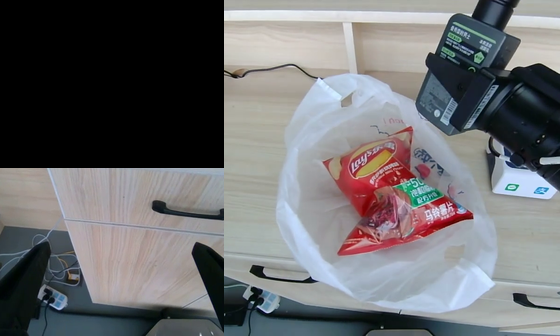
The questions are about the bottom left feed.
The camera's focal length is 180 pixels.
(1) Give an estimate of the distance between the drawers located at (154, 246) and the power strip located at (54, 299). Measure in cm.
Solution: 94.2 cm
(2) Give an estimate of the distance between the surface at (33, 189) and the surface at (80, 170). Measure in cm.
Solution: 86.6 cm
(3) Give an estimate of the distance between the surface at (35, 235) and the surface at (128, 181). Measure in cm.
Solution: 121.3 cm
